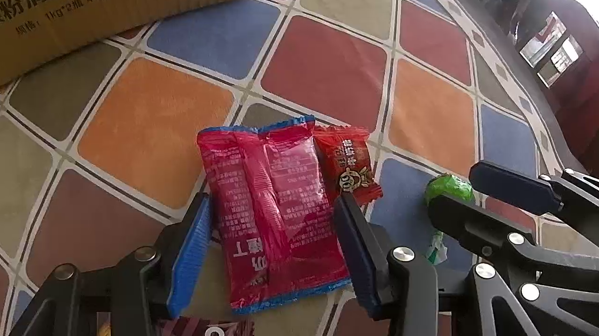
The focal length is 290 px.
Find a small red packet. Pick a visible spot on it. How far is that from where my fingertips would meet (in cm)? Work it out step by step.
Where the fingertips would meet: pixel (272, 201), depth ≈ 13.1 cm
Small red packet: pixel (343, 151), depth ≈ 12.8 cm
Ahead = object depth - fingertip depth = 12.8 - 13.1 = -0.3 cm
Right of the fingertips ≈ 3.2 cm
Down from the fingertips ≈ -2.4 cm
Distance = √(ahead² + right² + down²) = √((-0.3)² + 3.2² + (-2.4)²) = 4.0 cm
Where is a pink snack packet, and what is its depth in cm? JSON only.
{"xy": [272, 208], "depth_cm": 11.2}
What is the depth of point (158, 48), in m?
0.16
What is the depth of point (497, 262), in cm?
7.5
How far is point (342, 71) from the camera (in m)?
0.17
